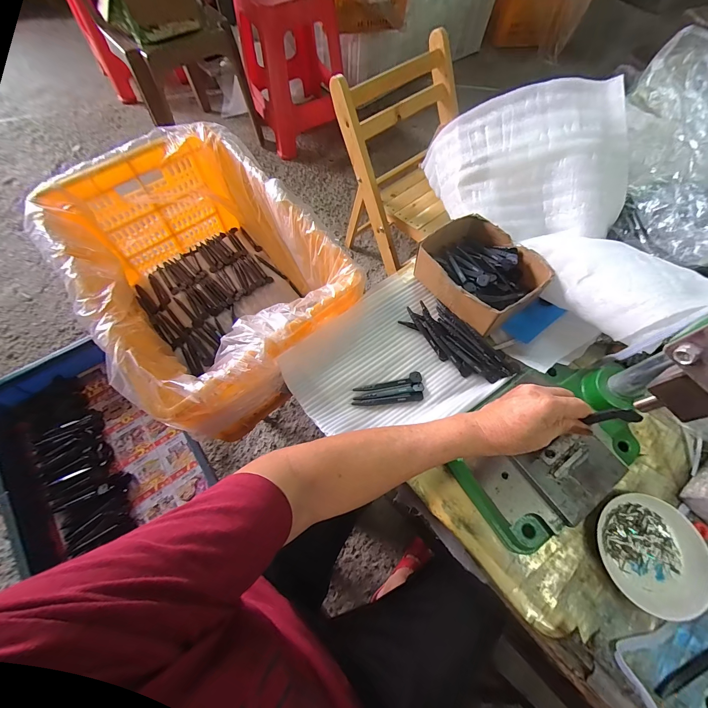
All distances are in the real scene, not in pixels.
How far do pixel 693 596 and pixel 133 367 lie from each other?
705 millimetres

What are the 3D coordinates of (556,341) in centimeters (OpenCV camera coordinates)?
(29.1, -1.8, 46.5)

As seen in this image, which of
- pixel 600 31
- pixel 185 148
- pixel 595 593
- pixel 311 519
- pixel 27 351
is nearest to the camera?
pixel 311 519

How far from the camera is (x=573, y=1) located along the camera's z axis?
1.67m

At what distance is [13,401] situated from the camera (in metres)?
0.66

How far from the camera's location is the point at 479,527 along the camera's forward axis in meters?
0.39

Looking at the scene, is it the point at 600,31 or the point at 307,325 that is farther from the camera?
the point at 600,31

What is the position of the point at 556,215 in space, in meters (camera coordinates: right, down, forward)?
(0.307, -0.210, 0.492)

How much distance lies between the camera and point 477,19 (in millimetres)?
1653

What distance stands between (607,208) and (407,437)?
1.457ft

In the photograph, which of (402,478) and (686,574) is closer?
(402,478)

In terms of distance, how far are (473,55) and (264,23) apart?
52.90 inches

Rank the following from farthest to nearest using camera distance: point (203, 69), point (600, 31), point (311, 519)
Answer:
point (600, 31) > point (203, 69) > point (311, 519)

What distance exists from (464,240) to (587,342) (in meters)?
0.24

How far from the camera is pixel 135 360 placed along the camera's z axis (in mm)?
435

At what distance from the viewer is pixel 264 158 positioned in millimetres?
1418

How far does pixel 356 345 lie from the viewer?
476 mm

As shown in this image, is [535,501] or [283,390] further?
[283,390]

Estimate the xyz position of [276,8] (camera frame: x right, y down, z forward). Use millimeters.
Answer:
(-249, -1104, 1035)

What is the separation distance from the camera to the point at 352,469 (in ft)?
0.96

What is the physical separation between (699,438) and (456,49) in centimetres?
216.3

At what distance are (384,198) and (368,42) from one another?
2.869 ft

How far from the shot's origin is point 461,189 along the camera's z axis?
0.53m
